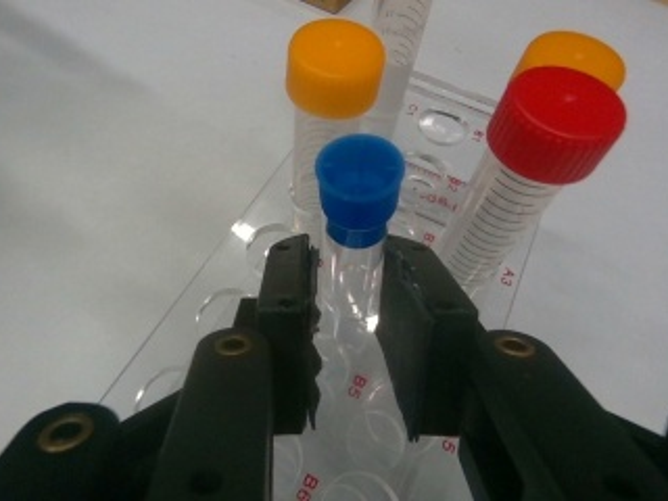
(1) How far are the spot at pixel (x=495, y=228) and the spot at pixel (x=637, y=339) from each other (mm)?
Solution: Approximately 144 millimeters.
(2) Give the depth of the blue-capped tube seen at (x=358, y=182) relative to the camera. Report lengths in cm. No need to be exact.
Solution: Somewhere near 7 centimeters.
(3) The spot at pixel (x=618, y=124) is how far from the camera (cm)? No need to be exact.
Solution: Roughly 8 centimeters.
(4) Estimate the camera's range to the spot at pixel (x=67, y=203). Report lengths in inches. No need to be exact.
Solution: The depth is 8 inches.
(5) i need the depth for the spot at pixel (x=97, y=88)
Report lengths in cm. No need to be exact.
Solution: It's 25 centimeters away.
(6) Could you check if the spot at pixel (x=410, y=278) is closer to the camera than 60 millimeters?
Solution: no
